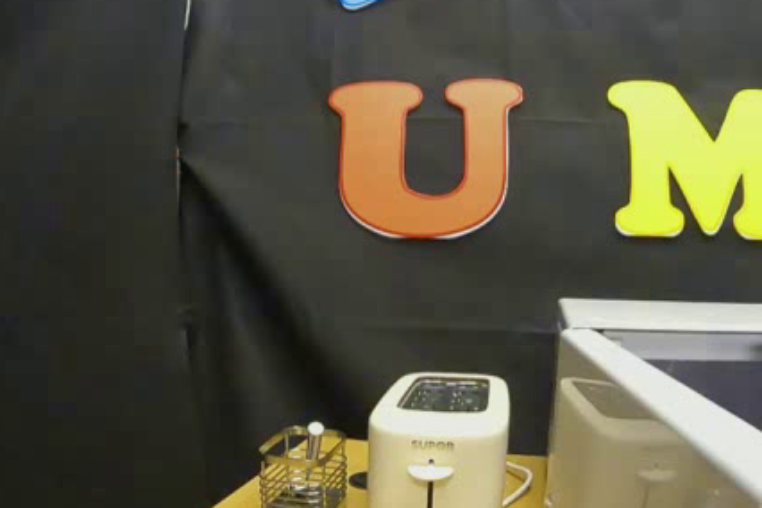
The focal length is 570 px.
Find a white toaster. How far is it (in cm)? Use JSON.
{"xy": [442, 412], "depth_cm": 49.5}
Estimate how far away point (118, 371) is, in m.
0.826
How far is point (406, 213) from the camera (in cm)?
90.6
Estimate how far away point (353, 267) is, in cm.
91.9
